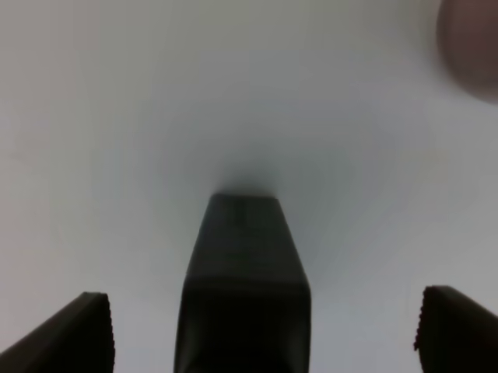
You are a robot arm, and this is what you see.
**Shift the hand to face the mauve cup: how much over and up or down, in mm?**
right by 67 millimeters, then up by 65 millimeters

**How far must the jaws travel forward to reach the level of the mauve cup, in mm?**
roughly 63 millimeters

